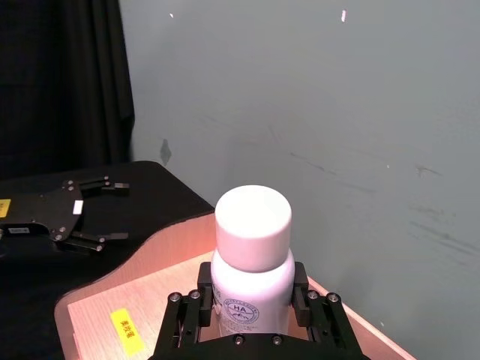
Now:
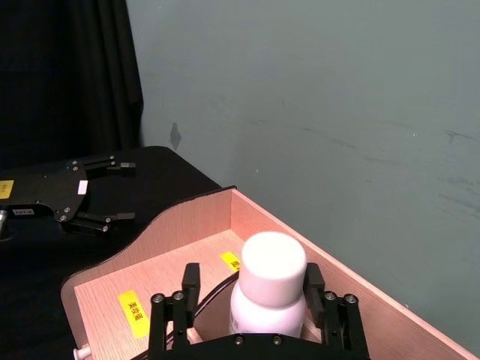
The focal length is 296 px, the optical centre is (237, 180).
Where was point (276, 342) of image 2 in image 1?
on the gripper
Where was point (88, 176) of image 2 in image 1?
[83, 196]
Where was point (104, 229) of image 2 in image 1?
[98, 249]
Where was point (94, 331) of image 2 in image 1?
[87, 348]
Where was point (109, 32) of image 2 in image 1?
[103, 49]
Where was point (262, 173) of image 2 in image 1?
hidden
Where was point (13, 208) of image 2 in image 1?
[9, 227]
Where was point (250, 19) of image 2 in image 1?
[241, 49]
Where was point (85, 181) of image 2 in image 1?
[81, 201]
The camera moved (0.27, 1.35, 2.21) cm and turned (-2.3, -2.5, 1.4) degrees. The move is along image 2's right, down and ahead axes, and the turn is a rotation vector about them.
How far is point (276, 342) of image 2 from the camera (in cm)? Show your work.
Same point in image 1: it moves with the camera, so can't triangulate
Depth by eye ~ 10.6 cm
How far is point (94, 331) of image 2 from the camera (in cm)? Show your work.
Same point in image 1: (87, 348)
Lens distortion: small
With the camera's turn undone = (87, 348) rotated by (2.3, 2.5, -1.4) degrees = (110, 333)
Shift in x = 110 - 94 = 16 px
Pixels from centre = 110 - 237 = -127 px
Depth = (focal length * move right - pixels from centre * move ahead) / shift = (296 * 0.27 - (-127) * 2.21) / 16 = (79.92 - (-280.67)) / 16 = 360.59 / 16 = 22.5 cm
